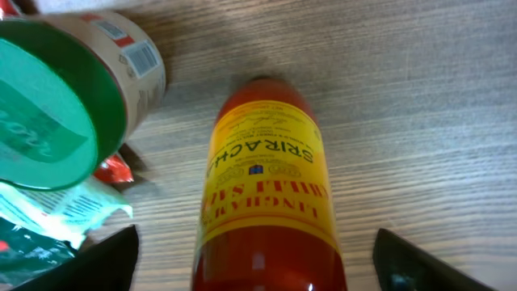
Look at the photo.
<question>Relative to my fingertips, how far to the side is the round pale container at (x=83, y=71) (mm)?</question>
<answer>left 63 millimetres</answer>
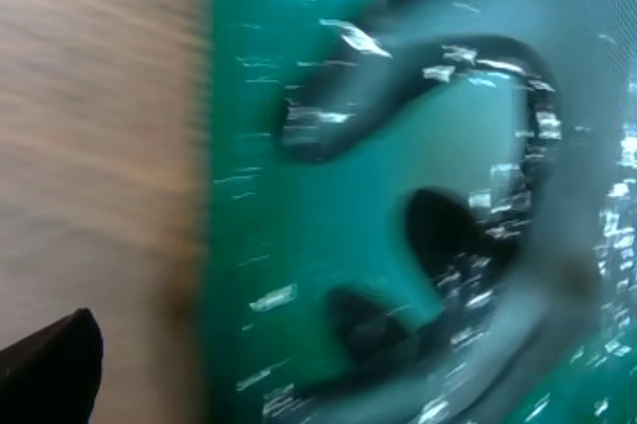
<question>Relative to my fingertips, how far to the side is the teal packet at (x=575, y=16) (mm)?</question>
<answer>right 38 millimetres</answer>
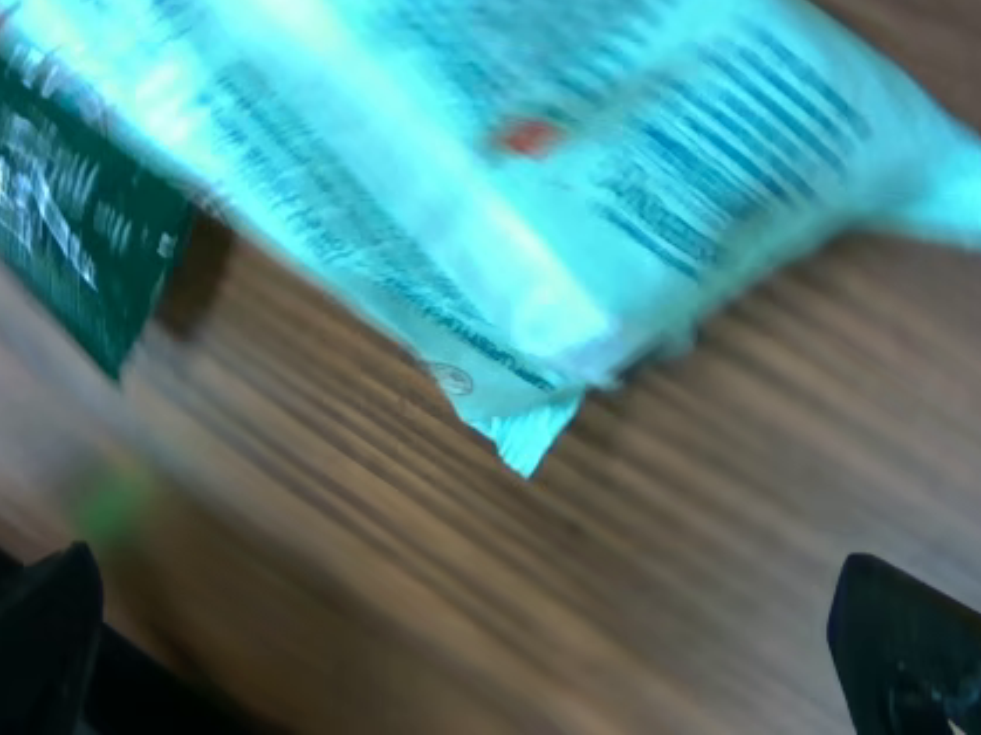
<question>Relative to my fingertips, how far to the side is the packet at (x=490, y=92) (mm)?</question>
<answer>right 3 millimetres</answer>
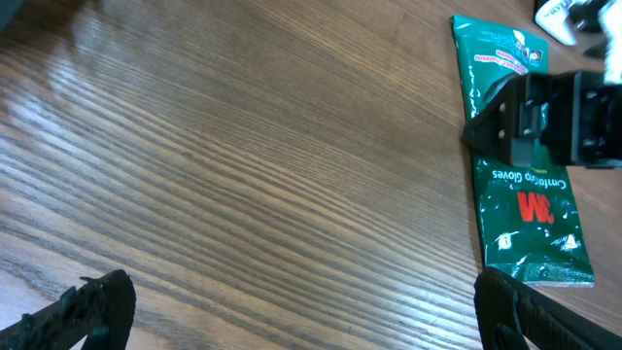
<question>Relative to my fingertips, how far to the side is the teal packet at (x=532, y=242) (mm)?</question>
<answer>right 218 millimetres</answer>
